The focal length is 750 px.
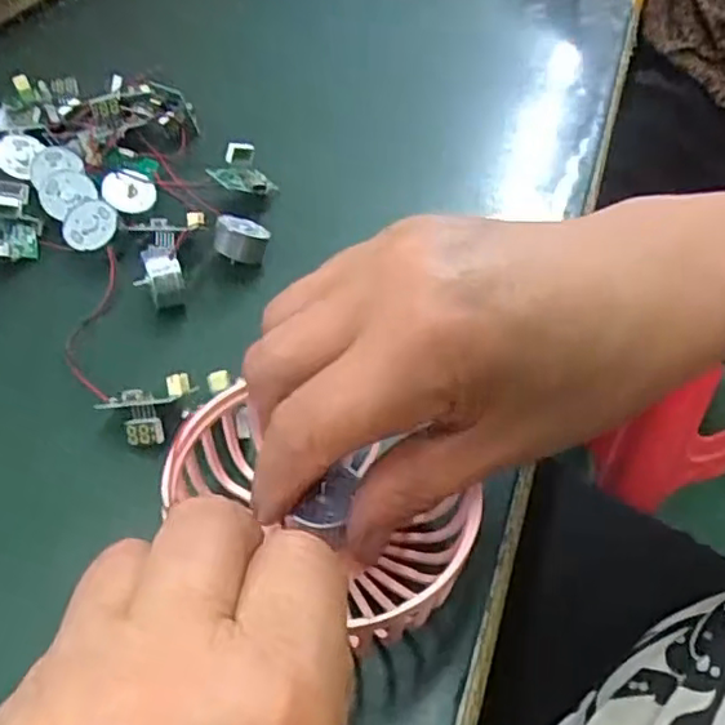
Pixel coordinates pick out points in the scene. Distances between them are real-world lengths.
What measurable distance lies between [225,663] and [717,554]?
45.9 cm

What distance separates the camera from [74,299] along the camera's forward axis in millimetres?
306

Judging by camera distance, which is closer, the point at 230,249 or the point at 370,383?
the point at 370,383

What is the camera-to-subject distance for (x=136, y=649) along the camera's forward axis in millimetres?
129

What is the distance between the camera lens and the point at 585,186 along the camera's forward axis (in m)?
0.40

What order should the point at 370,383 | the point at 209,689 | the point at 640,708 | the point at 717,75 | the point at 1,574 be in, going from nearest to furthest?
the point at 209,689 → the point at 370,383 → the point at 1,574 → the point at 640,708 → the point at 717,75

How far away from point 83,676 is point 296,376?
9.4 cm

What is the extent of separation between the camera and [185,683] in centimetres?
12.4

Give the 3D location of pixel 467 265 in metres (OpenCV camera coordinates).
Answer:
(0.027, -0.025, 0.194)

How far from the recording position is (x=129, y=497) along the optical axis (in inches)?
9.92

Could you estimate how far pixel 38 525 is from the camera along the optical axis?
0.25m

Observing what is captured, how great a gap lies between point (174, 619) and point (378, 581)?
10.3cm

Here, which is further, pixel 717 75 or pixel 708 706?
pixel 717 75

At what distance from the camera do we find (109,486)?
0.26 m

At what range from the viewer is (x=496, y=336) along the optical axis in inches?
7.09

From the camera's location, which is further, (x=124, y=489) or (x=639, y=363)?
(x=124, y=489)

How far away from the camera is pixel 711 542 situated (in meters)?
0.50

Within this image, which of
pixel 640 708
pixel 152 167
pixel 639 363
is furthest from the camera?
pixel 152 167

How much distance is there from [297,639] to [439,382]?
70mm

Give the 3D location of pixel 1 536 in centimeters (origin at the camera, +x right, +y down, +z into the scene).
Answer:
(-11.9, 5.7, 24.8)

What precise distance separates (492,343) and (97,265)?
202mm

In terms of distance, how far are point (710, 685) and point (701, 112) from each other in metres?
0.61

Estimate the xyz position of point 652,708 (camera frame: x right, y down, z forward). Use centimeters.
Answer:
(10.9, 13.1, 28.4)
